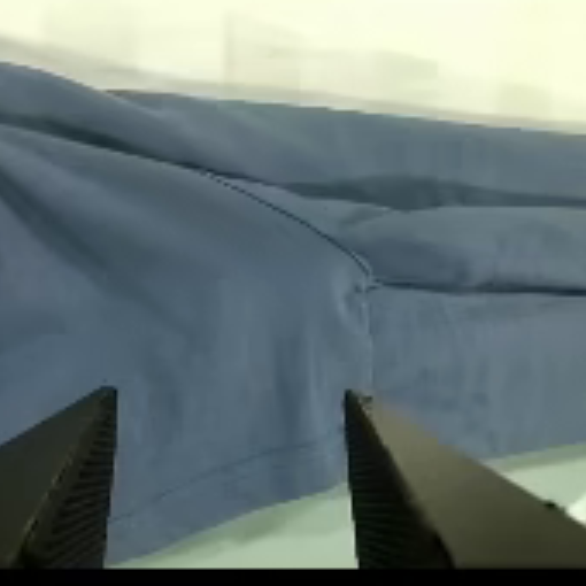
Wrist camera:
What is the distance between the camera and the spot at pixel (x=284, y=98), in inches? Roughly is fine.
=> 15 in
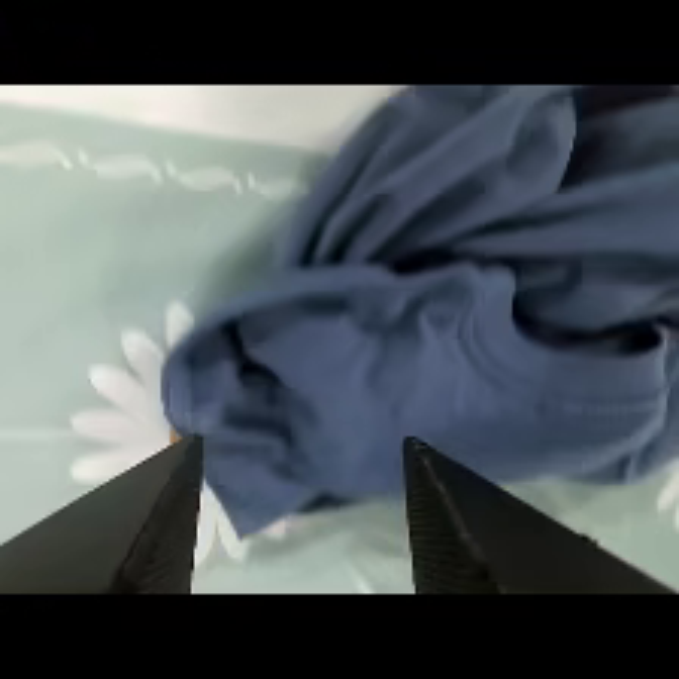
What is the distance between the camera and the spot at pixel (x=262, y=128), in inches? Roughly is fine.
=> 12 in
